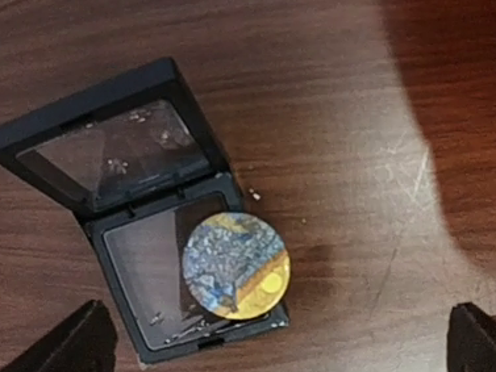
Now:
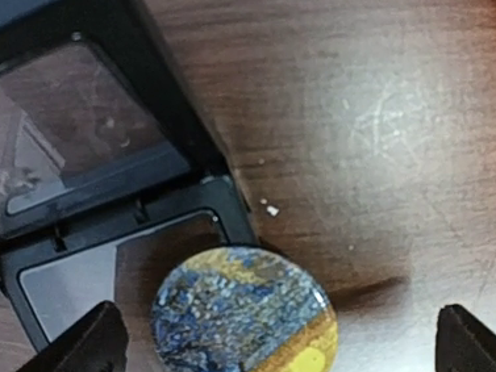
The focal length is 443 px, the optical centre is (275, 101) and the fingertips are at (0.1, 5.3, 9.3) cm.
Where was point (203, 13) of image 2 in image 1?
[217, 83]
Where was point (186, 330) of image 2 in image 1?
[202, 262]
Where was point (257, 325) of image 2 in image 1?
[243, 258]
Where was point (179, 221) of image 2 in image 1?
[202, 199]
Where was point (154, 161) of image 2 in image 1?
[191, 164]
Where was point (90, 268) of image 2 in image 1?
[148, 228]
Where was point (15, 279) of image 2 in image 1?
[100, 237]
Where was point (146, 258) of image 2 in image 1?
[182, 220]
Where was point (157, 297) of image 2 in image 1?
[187, 242]
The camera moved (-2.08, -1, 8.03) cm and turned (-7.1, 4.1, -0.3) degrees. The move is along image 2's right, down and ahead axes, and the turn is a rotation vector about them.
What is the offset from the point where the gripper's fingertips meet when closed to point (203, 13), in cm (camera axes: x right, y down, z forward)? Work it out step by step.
Same point in image 1: (217, 83)
Lens distortion: too large to triangulate
Estimated depth ≈ 10.9 cm
Right of the camera = (x - centre x) · depth / focal length = (203 - 275) · 10.9 / 443 = -1.8 cm
Down from the camera = (y - centre y) · depth / focal length = (13 - 101) · 10.9 / 443 = -2.2 cm
Offset = (right, down, depth) - fingertips = (-1.8, -2.2, 10.9) - (0.1, 5.3, 9.3) = (-1.9, -7.5, 1.6) cm
Would closing now pinch that exact spot? no
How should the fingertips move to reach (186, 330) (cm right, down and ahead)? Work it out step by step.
Same point in image 1: (202, 262)
Lens distortion: too large to triangulate
Estimated depth ≈ 9.2 cm
Right of the camera ≈ -2.1 cm
Down from the camera ≈ 5.3 cm
Offset = (right, down, depth) - fingertips = (-2.1, 5.3, 9.2) - (0.1, 5.3, 9.3) = (-2.2, 0.0, -0.1) cm
Would closing now pinch that exact spot? maybe
